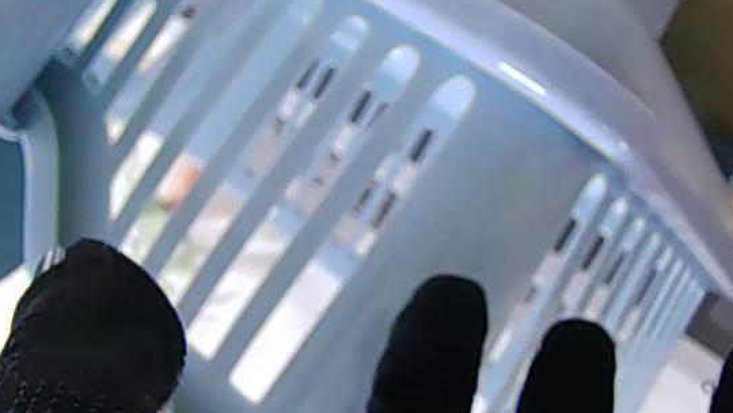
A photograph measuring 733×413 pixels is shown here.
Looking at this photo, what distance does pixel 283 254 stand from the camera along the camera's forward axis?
0.676 ft

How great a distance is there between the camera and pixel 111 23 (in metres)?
0.269

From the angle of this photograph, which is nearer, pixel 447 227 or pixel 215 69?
pixel 447 227

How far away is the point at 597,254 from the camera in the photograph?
0.750 ft

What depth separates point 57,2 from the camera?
0.835ft

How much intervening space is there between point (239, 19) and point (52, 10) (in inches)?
2.31

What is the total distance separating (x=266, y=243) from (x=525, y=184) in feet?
0.239

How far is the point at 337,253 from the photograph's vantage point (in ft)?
0.658

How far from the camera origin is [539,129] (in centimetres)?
19.1

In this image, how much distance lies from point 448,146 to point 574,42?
40 mm

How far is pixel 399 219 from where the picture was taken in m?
0.193

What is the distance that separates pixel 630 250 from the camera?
0.815 ft

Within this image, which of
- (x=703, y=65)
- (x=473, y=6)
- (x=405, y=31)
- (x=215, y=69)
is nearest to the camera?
(x=473, y=6)

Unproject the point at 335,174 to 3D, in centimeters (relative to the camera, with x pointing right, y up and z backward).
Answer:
(-0.7, 0.8, -20.6)

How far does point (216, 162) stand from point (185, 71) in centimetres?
3.8

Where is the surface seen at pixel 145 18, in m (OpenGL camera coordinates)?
(-0.070, 0.060, -0.264)

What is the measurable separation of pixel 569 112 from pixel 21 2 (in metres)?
0.168

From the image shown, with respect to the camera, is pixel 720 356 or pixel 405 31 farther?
pixel 720 356

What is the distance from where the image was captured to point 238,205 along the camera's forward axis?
220 millimetres

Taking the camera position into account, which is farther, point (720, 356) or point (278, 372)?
point (720, 356)

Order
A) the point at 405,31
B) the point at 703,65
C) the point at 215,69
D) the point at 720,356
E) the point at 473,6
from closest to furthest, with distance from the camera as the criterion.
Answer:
the point at 473,6
the point at 405,31
the point at 215,69
the point at 703,65
the point at 720,356

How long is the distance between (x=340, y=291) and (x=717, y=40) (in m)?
0.169

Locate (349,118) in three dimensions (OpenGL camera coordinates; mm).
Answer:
(-4, 24, -215)
